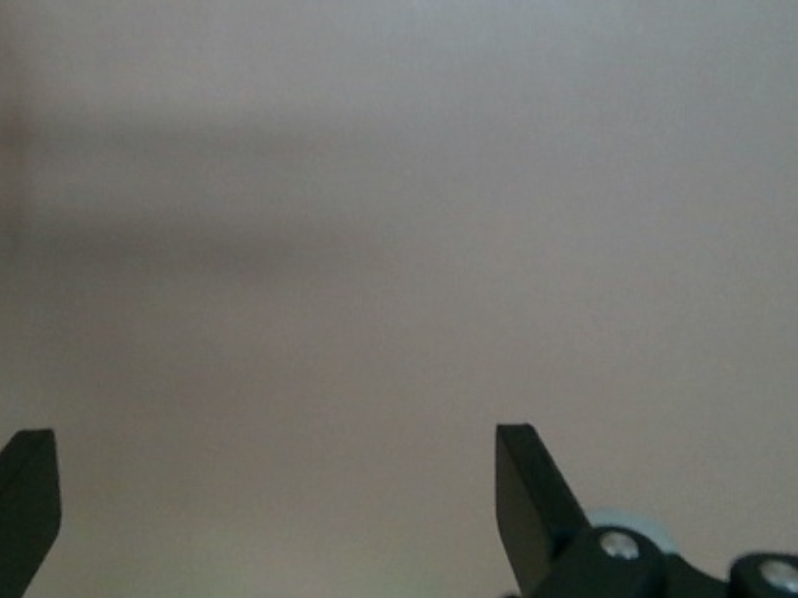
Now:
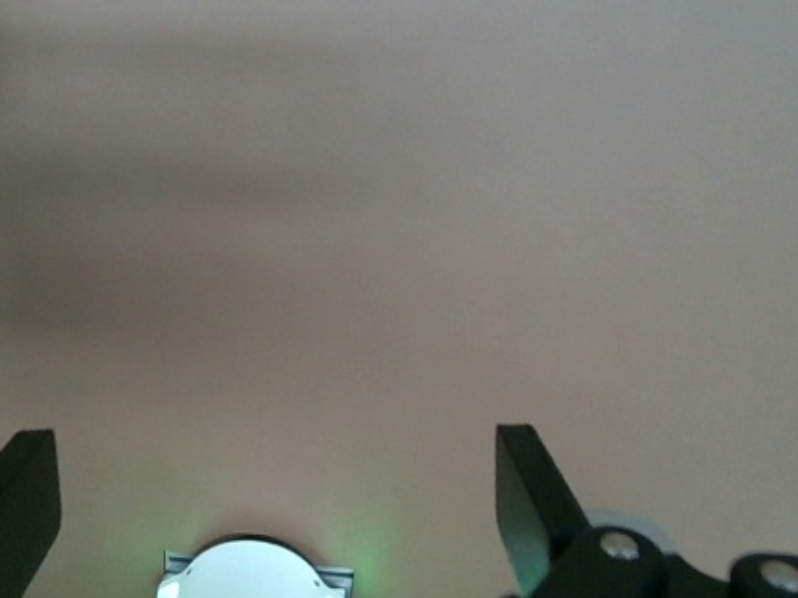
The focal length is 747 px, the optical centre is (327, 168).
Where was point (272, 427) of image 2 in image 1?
[300, 512]
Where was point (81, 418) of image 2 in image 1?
[113, 503]
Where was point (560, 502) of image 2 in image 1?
on the gripper
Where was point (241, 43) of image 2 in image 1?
[277, 142]
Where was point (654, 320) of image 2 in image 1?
[671, 404]
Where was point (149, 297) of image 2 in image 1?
[184, 381]
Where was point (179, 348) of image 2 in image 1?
[212, 433]
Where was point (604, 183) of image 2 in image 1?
[617, 271]
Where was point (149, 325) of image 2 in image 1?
[183, 410]
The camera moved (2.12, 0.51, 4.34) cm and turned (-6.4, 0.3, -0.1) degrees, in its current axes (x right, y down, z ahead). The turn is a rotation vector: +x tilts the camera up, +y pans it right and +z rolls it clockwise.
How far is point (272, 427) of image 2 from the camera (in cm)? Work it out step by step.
Same point in image 1: (300, 512)
Lens distortion: small
Without the rotation = (300, 512) rotated by (6.4, -0.3, 0.1) degrees = (297, 415)
Shift in x = 297 − 272 = 25 px
Pixels from centre = 297 − 327 = -30 px
Depth = (focal length × move right − pixels from centre × move ahead) ÷ shift = (747 × 2.12 − (-30) × 4.34) ÷ 25 = (1583.64 − (-130.2)) ÷ 25 = 1713.84 ÷ 25 = 68.6 cm
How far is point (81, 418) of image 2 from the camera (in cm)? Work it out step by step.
Same point in image 1: (113, 503)
Lens distortion: small
Without the rotation = (113, 503) rotated by (6.4, -0.3, 0.1) degrees = (117, 407)
Shift in x = 117 − 81 = 36 px
Pixels from centre = 117 − 327 = -210 px
Depth = (focal length × move right − pixels from centre × move ahead) ÷ shift = (747 × 2.12 − (-210) × 4.34) ÷ 36 = (1583.64 − (-911.4)) ÷ 36 = 2495.04 ÷ 36 = 69.3 cm
